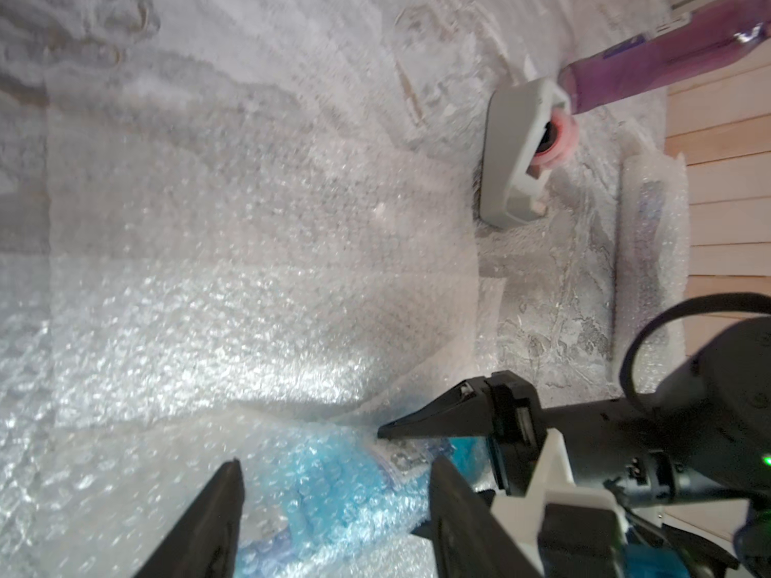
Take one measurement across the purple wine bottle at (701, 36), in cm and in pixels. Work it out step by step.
Physical size ≈ 5.0 cm
Edges: (691, 12), (715, 68)
Size in the image = sqrt((715 - 691)^2 + (68 - 12)^2) = 61 px
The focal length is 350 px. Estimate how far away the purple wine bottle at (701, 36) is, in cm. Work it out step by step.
Depth = focal length * physical size / size in the image = 350 * 5.0 / 61 = 28.7 cm
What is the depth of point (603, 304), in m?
0.47
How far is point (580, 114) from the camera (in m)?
0.42
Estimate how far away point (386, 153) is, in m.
0.26
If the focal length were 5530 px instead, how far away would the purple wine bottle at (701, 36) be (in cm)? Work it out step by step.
Depth = focal length * physical size / size in the image = 5530 * 5.0 / 61 = 453.3 cm
